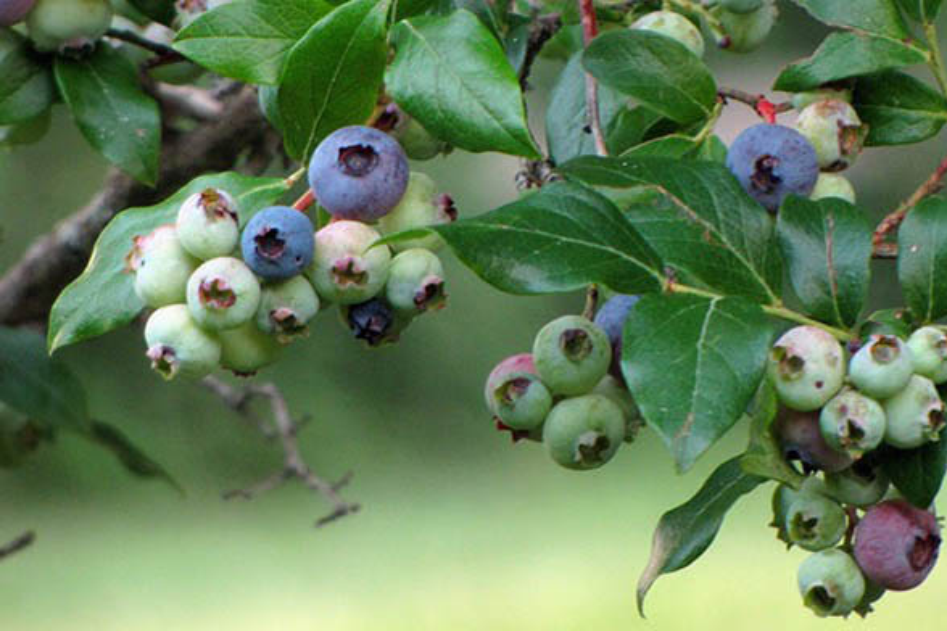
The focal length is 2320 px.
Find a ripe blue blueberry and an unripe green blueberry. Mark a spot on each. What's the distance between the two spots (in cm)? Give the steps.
Ripe blue blueberry: at (358, 173), depth ≈ 33.9 cm
Unripe green blueberry: at (348, 263), depth ≈ 33.6 cm
Gap in the image plane ≈ 1.3 cm
Depth gap = 33.9 − 33.6 = 0.3 cm
Distance = √(gap in the image plane² + depth gap²) = √(1.3² + 0.3²) = 1.3 cm
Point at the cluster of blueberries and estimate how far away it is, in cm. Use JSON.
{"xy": [292, 261], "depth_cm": 33.4}
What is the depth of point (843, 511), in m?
0.352
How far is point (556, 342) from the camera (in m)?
0.339
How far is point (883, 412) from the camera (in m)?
0.322
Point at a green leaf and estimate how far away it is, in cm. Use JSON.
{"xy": [113, 247], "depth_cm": 36.2}
